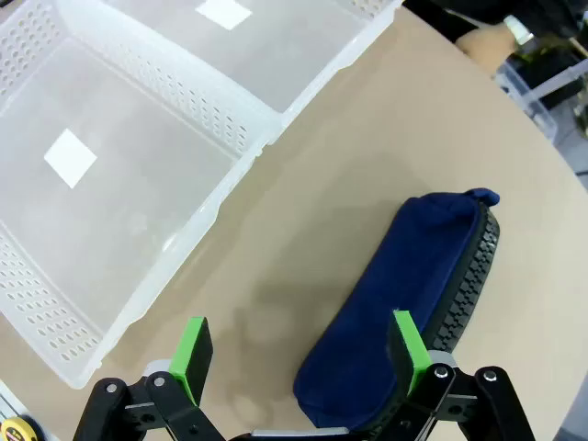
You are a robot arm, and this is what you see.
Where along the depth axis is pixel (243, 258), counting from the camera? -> The depth is 259 millimeters.
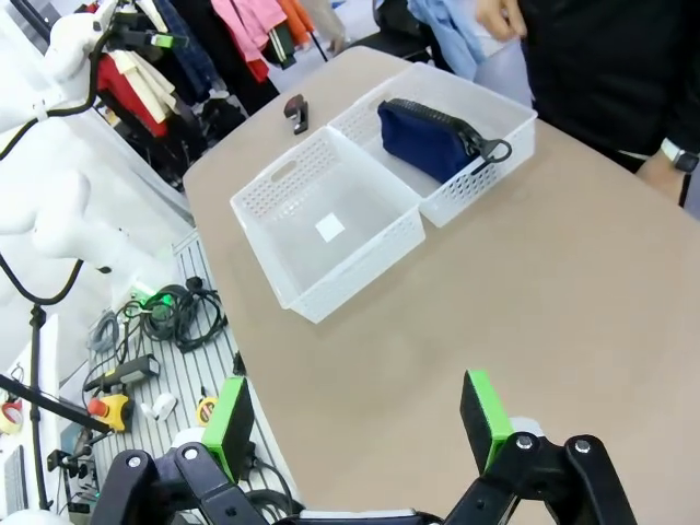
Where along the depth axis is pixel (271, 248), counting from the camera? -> The depth is 644 millimeters.
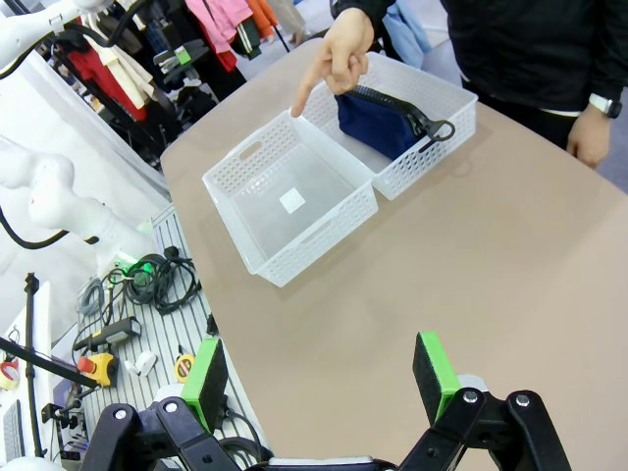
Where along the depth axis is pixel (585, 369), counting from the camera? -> The depth is 297 millimeters.
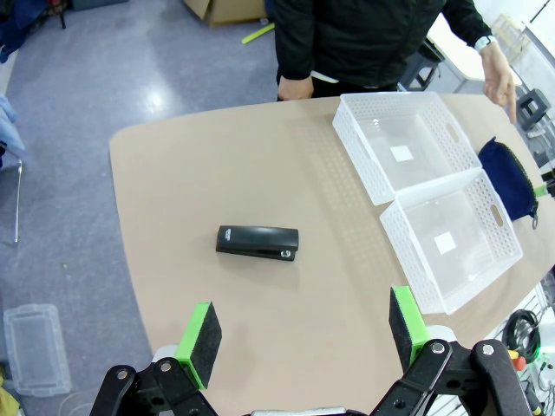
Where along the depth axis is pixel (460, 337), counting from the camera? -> The depth is 496 millimeters.
